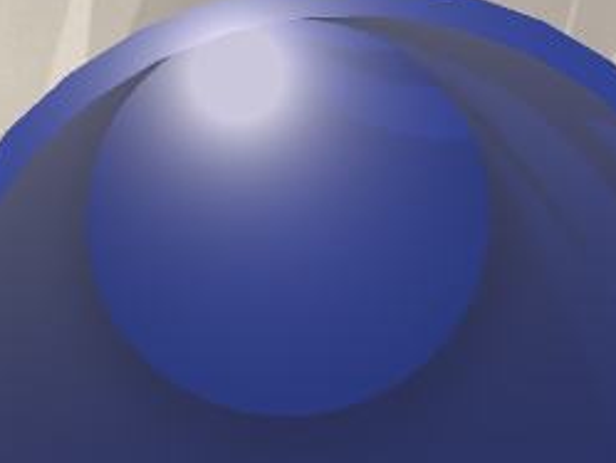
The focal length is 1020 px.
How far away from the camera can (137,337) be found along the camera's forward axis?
19.6cm

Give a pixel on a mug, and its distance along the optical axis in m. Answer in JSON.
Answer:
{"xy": [340, 365], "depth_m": 0.200}

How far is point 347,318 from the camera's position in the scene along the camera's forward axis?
0.650 ft

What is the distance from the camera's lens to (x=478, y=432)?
0.163 metres

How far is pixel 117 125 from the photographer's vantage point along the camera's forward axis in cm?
18.8

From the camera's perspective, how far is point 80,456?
0.140m
